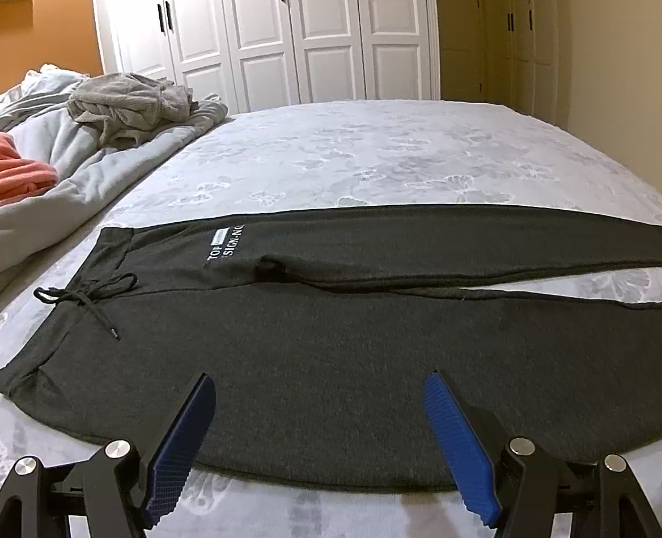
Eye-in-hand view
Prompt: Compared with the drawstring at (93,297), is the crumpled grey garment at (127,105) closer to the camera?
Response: Nope

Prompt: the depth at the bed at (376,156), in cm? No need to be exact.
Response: Depth: 69 cm.

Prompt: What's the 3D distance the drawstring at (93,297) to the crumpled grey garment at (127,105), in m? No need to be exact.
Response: Estimated: 0.97 m.

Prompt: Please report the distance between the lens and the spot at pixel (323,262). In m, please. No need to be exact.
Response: Approximately 0.34 m.

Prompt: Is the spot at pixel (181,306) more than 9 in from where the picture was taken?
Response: Yep

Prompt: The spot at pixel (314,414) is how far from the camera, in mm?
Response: The camera is 220 mm from the spot at pixel (314,414).

